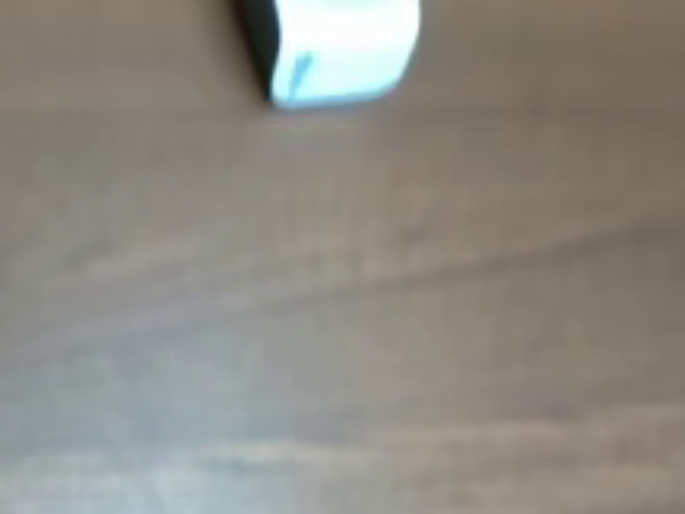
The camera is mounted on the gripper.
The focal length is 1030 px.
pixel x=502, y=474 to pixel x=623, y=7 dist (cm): 38
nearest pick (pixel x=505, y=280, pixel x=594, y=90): pixel x=505, y=280
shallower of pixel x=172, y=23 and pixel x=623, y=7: pixel x=172, y=23
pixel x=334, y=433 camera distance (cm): 54
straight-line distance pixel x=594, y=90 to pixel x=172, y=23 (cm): 29
